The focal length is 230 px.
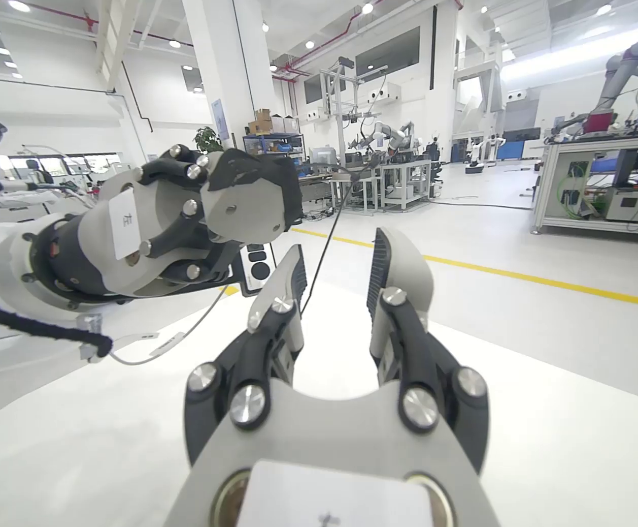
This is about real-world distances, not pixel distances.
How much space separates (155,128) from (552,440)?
7.630 meters

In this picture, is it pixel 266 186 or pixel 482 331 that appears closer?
pixel 266 186

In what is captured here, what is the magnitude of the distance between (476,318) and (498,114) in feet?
19.783

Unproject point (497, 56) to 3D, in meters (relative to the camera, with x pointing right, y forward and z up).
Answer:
(4.141, 4.546, 4.813)

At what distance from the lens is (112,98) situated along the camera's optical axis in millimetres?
5050

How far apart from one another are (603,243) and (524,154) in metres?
4.303

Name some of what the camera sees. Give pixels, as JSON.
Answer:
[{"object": "zip tie", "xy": [327, 244]}]

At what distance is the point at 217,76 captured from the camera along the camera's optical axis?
3846 mm

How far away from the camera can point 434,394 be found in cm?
6.2

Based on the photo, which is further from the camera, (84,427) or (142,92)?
(142,92)

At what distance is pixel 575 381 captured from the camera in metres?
0.314

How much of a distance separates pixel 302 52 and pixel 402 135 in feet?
16.009

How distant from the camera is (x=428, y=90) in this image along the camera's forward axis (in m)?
4.966

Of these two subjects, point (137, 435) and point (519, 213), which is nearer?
point (137, 435)

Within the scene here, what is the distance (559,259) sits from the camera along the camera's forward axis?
1776mm

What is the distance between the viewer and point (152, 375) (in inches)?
17.26

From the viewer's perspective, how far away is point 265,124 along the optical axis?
4.258 meters

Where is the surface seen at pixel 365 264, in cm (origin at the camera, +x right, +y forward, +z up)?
(46.7, 222.1, 0.1)
